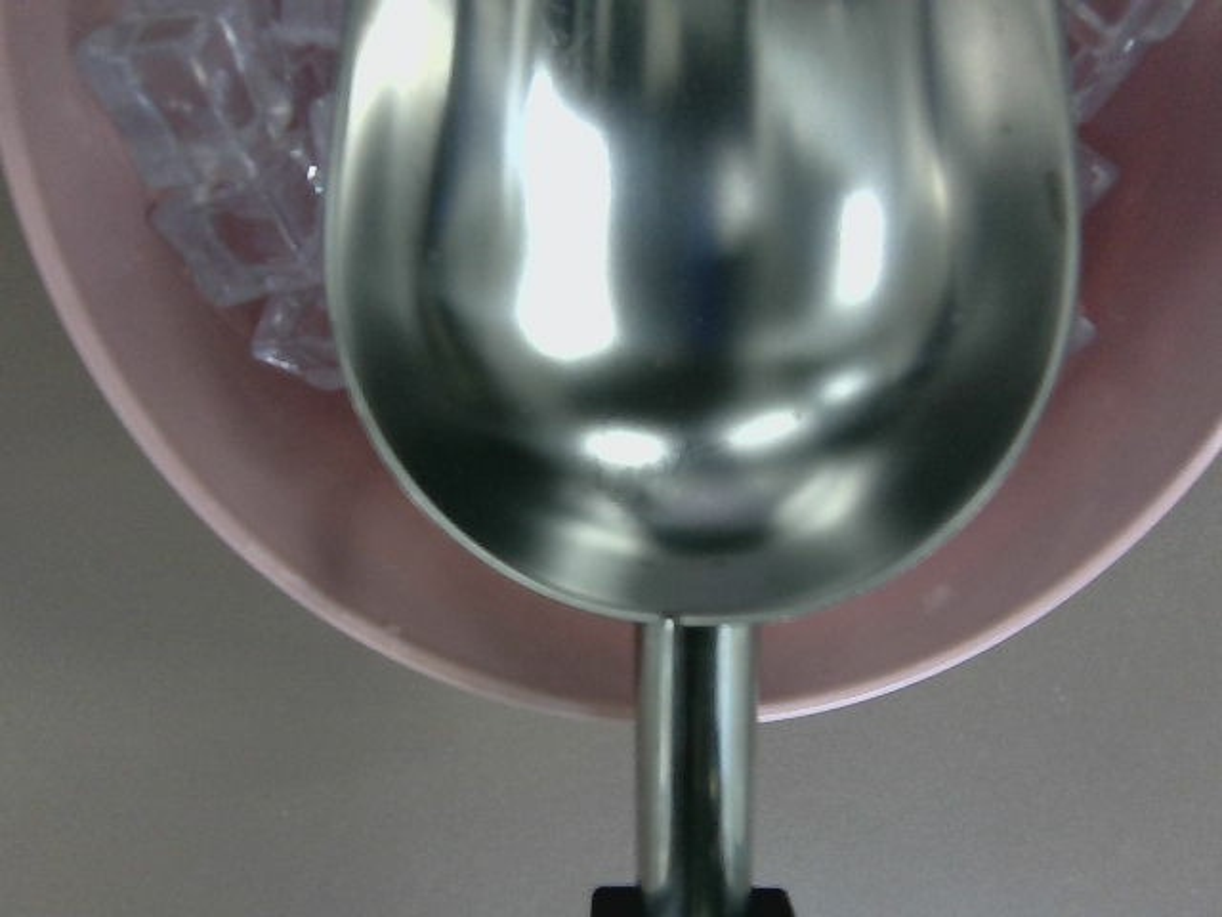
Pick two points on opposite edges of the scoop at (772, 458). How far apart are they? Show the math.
Physical size ≈ 8.5 cm
Edge pixels: (384, 458), (1014, 458)
Size in pixels = 1014 − 384 = 630 px
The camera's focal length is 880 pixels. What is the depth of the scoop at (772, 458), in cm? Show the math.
Depth = focal length × physical size / size in pixels = 880 × 8.5 / 630 = 11.9 cm
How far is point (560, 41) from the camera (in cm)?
10.9
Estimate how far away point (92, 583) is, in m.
0.22
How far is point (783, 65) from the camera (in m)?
0.11
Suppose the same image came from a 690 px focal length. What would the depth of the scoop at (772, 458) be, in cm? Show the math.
Depth = focal length × physical size / size in pixels = 690 × 8.5 / 630 = 9.3 cm
